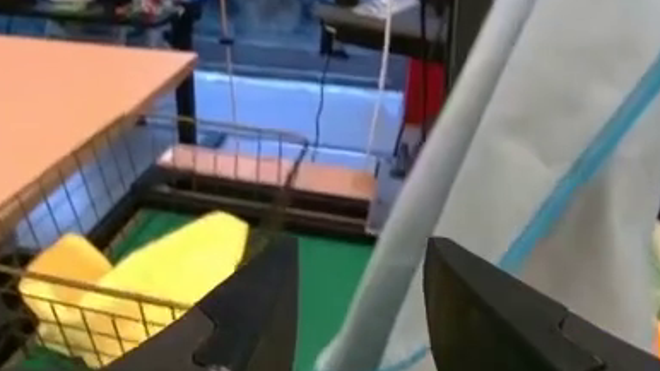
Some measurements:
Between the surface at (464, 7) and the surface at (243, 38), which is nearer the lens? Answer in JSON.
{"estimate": "surface at (464, 7)"}
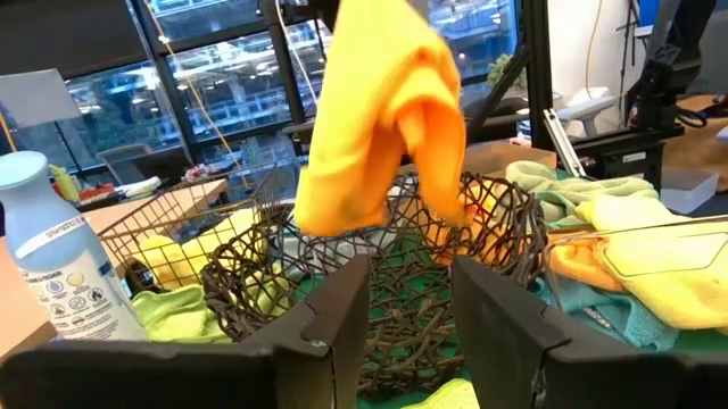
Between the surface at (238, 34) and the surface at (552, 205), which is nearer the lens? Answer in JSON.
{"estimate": "surface at (552, 205)"}
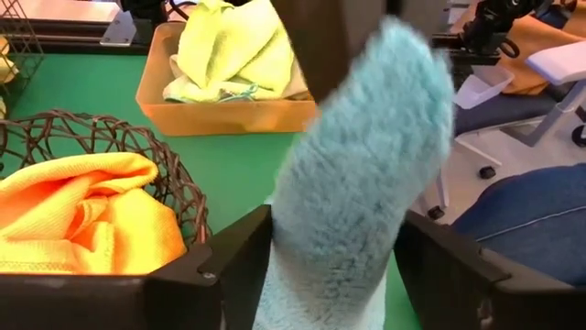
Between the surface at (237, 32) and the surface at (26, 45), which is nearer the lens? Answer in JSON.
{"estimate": "surface at (237, 32)"}
